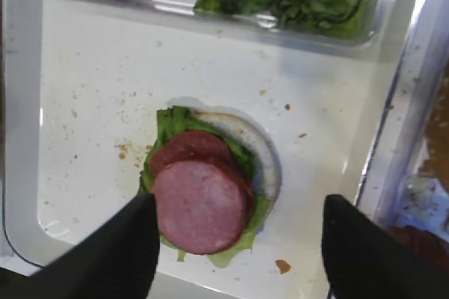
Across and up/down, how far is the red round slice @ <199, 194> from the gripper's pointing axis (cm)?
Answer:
left by 2.4 and down by 4.9
